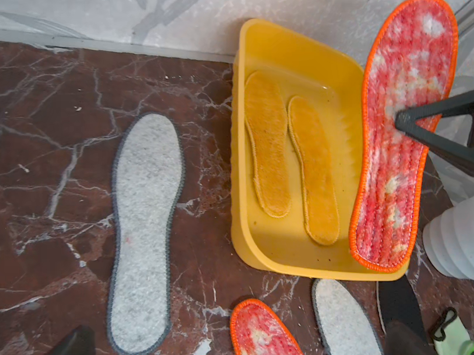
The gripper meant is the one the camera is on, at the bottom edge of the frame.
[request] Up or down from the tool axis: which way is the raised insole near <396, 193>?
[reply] down
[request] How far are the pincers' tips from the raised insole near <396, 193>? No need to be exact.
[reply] 22 centimetres
